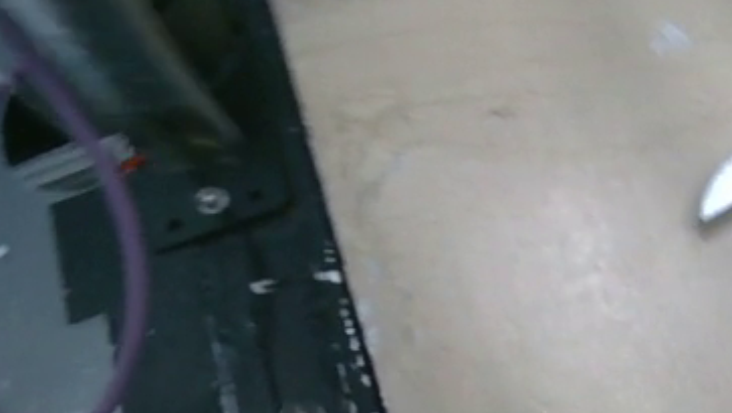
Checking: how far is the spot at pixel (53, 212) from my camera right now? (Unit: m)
The spot at pixel (53, 212) has a depth from the camera of 0.464 m.
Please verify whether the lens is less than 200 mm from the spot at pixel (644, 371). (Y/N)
N
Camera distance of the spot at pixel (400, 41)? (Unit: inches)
The spot at pixel (400, 41) has a depth from the camera of 17.8 in.
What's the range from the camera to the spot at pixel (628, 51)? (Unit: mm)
The camera sees the spot at pixel (628, 51) at a depth of 411 mm.
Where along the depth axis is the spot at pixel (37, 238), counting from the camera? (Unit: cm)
The spot at pixel (37, 238) sits 46.1 cm from the camera.
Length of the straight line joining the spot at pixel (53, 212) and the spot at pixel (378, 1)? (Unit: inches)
The spot at pixel (53, 212) and the spot at pixel (378, 1) sit about 7.5 in from each other.
